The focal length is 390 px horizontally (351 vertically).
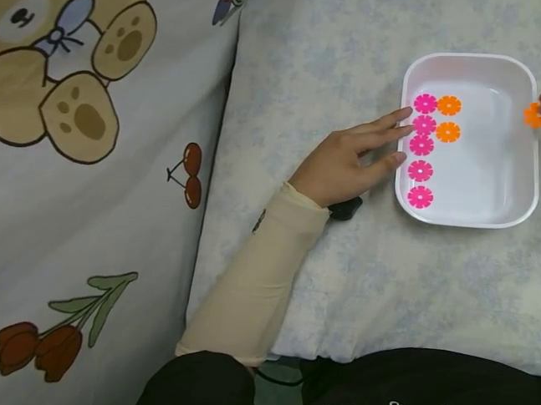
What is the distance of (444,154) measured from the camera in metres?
0.48

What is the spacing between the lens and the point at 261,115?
1.911 feet

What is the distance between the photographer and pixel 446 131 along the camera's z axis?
0.49 metres

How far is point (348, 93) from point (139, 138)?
28.1cm

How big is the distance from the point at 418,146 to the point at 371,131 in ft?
0.36

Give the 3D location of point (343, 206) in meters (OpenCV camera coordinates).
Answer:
(0.091, 0.007, 0.489)

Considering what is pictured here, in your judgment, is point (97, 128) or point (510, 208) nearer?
point (97, 128)

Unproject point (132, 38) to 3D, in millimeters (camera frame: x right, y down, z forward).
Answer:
(-112, -152, 351)

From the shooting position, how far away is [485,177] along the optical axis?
0.46 m

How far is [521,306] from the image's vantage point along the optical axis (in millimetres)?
424

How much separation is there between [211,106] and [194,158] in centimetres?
9.8

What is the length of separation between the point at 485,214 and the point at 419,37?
30.6 cm

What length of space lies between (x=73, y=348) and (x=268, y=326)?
174mm

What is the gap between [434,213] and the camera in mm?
469

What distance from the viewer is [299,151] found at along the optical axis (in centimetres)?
54.4

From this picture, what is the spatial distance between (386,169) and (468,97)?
197 mm

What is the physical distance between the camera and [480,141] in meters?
0.47

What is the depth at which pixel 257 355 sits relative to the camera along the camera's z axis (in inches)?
18.18

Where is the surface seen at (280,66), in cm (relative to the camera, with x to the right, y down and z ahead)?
(1.4, -22.5, 58.5)
